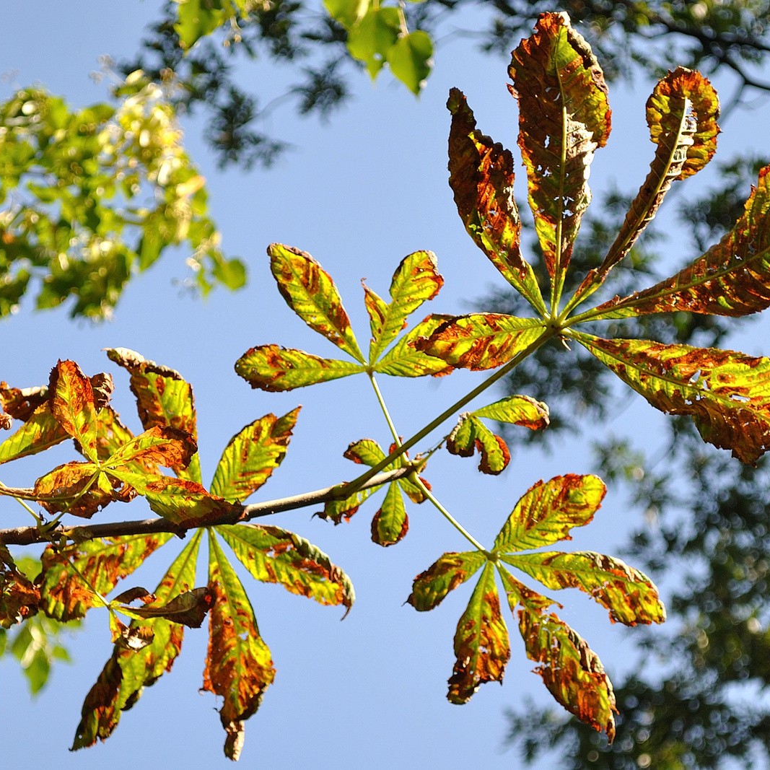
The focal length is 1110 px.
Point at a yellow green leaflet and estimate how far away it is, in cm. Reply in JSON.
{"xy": [559, 132], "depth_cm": 64.1}
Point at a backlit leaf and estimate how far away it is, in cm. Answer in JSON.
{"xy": [755, 246], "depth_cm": 62.2}
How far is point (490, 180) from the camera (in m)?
0.644
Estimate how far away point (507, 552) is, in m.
0.721
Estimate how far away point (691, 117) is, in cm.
64.0
